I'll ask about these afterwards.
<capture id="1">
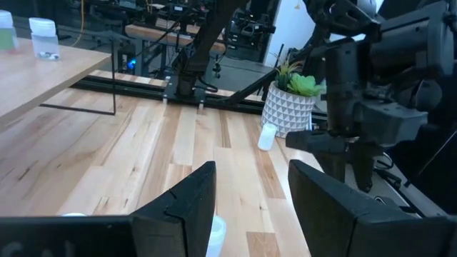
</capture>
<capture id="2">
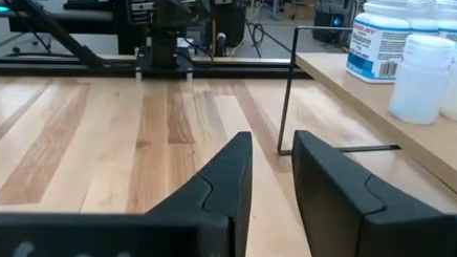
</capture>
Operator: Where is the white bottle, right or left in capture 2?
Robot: right
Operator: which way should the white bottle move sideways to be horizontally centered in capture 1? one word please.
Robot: right
